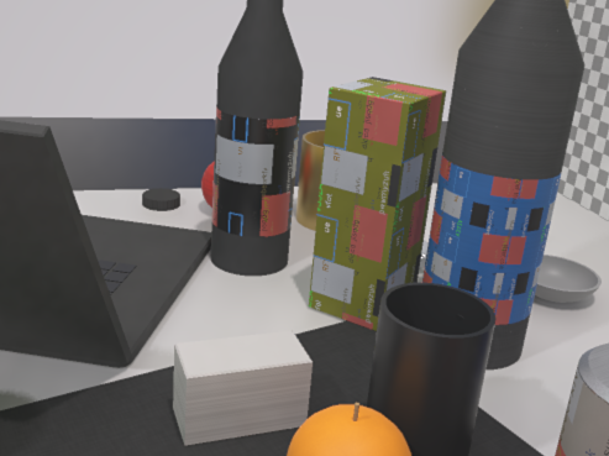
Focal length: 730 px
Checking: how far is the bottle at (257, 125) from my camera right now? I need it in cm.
The camera is 62.4 cm from the bottle at (257, 125).

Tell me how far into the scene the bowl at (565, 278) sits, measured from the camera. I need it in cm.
I'd estimate 71.5 cm.

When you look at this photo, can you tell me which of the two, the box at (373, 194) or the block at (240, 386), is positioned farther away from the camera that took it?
My answer is the box.

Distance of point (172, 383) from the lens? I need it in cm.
50.8 cm, roughly.

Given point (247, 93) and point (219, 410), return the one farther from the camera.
Point (247, 93) is the farther one.

